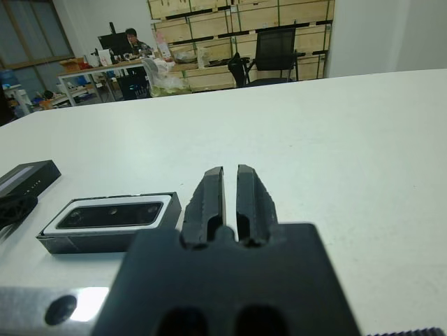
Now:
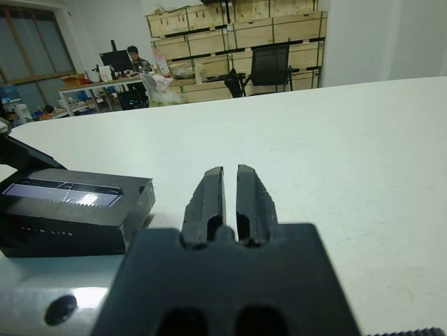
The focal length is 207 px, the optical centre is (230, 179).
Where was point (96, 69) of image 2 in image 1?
[94, 53]
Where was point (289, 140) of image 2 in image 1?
[308, 135]
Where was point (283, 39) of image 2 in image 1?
[289, 22]
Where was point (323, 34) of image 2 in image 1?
[331, 17]
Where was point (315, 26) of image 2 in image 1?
[322, 8]
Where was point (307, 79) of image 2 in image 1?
[313, 64]
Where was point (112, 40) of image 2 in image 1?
[110, 23]
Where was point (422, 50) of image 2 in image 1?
[431, 36]
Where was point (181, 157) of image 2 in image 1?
[202, 152]
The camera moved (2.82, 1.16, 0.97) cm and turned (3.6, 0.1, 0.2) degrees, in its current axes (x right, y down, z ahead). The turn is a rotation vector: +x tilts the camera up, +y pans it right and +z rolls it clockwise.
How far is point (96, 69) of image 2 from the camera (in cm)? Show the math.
Match in image 1: (94, 53)
Lens distortion: small
With the camera's turn undone = (94, 53) rotated by (-3.6, -0.1, -0.2) degrees = (98, 71)
Shift in x = 98 - 96 = 2 px, too small to triangulate
Depth ≈ 311.3 cm
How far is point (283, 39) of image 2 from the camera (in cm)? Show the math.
Match in image 1: (289, 22)
Lens distortion: small
With the camera's turn undone = (289, 22) rotated by (-3.6, -0.1, -0.2) degrees = (286, 41)
Shift in x = 286 - 283 = 3 px, too small to triangulate
Depth ≈ 231.1 cm
